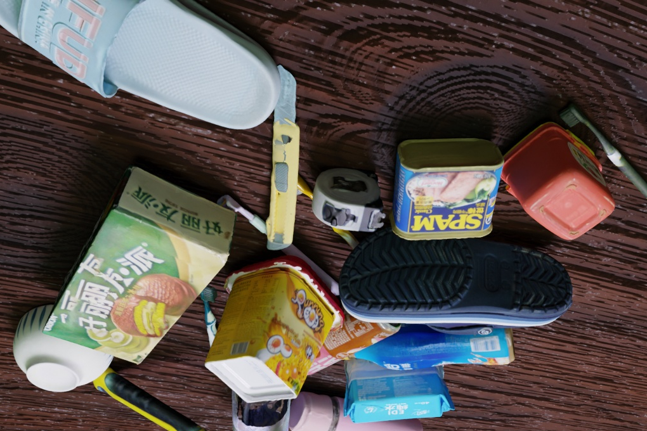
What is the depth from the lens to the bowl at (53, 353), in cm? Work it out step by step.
Edge pixels: (22, 317), (95, 380)
Real span across the line of sight: about 11.6 cm
Span in pixels = sqrt((95 - 22)^2 + (380 - 317)^2) = 96 px
Focal length: about 580 px
Distance from the camera = focal length * real span / span in pixels = 580 * 11.6 / 96 = 70.1 cm
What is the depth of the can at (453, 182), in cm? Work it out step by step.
Edge pixels: (393, 189), (497, 188)
Real span across the line of sight: about 10.1 cm
Span in pixels = sqrt((497 - 393)^2 + (189 - 188)^2) = 104 px
Distance from the camera = focal length * real span / span in pixels = 580 * 10.1 / 104 = 56.3 cm
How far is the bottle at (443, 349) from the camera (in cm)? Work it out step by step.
Edge pixels: (354, 353), (514, 353)
Real span across the line of sight: about 19.6 cm
Span in pixels = 514 - 354 = 160 px
Distance from the camera = focal length * real span / span in pixels = 580 * 19.6 / 160 = 71.0 cm
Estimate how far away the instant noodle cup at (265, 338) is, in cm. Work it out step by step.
Edge pixels: (274, 258), (273, 400)
Real span across the line of sight: about 15.2 cm
Span in pixels = sqrt((274 - 273)^2 + (400 - 258)^2) = 142 px
Distance from the camera = focal length * real span / span in pixels = 580 * 15.2 / 142 = 62.1 cm
